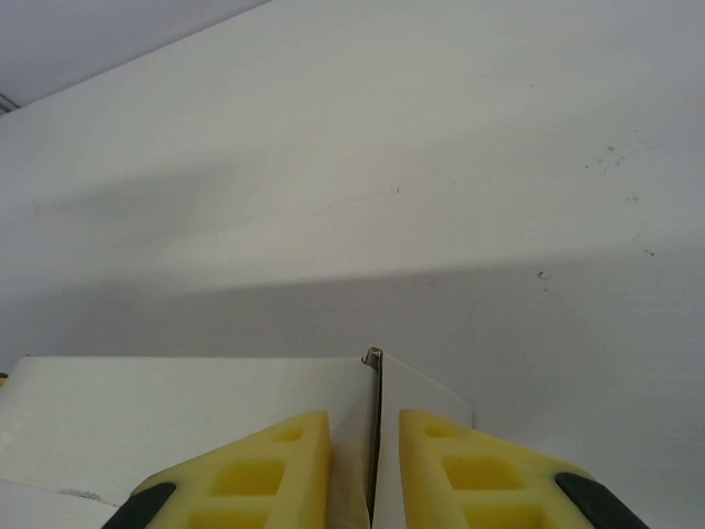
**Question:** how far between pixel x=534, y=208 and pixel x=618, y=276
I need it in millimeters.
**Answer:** 50 millimeters

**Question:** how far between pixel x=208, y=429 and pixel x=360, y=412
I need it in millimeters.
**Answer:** 46 millimeters

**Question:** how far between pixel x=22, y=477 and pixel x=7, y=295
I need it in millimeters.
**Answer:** 323 millimeters

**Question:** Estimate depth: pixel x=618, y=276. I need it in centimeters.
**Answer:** 18.1 centimeters

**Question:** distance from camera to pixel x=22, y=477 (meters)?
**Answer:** 0.136 meters

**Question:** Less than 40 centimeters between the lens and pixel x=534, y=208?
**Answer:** yes

